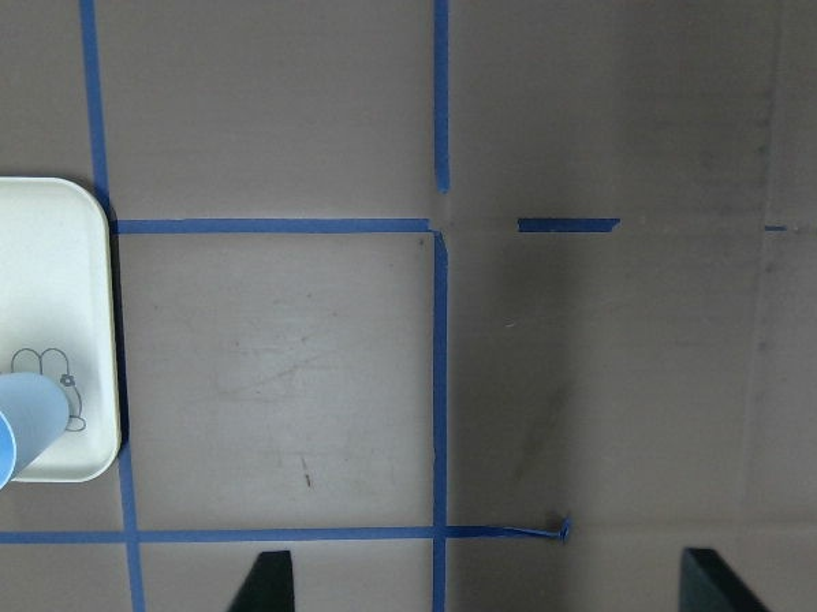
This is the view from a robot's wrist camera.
Looking down the gripper's axis, the fingertips are behind the cup at pixel [34, 409] by 26.7 centimetres.
For the fingers to line up with the cup at pixel [34, 409], the hand should shift 28.8 centimetres left.
